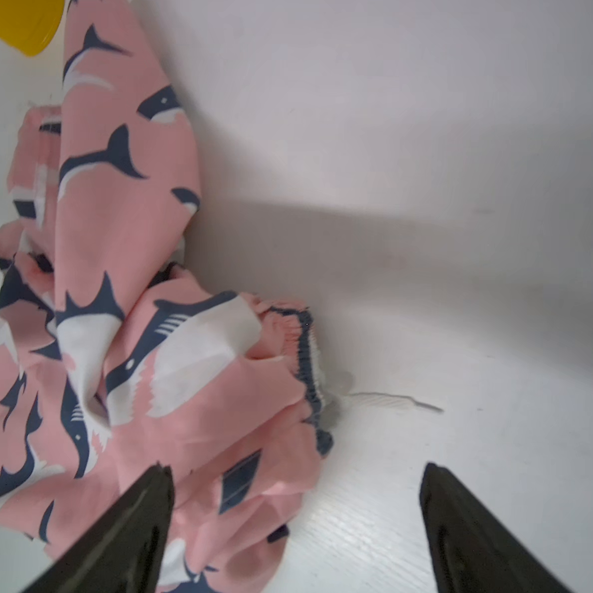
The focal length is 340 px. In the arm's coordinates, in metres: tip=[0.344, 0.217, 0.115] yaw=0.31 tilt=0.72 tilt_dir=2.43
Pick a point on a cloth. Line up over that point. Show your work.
Cloth: pixel (129, 371)
Going straight down, the gripper lands at: (368, 412)
Error right in the picture: about -0.090 m
Error up in the picture: about 0.025 m
Picture right, in the arm's axes = (cos(yaw), sin(yaw)) = (cos(0.31), sin(0.31)) = (0.952, 0.305)
Picture up, in the arm's axes = (-sin(yaw), cos(yaw)) = (-0.305, 0.952)
Move = error right * picture right + error up * picture up = -0.090 * (0.952, 0.305) + 0.025 * (-0.305, 0.952) = (-0.093, -0.004) m
Target = tip + move = (0.344, 0.217) + (-0.093, -0.004) = (0.251, 0.213) m
Length of the move = sqrt((-0.093)^2 + (-0.004)^2) = 0.093 m
Lined up to begin with (within 0.02 m)? 0.093 >= 0.02, so no
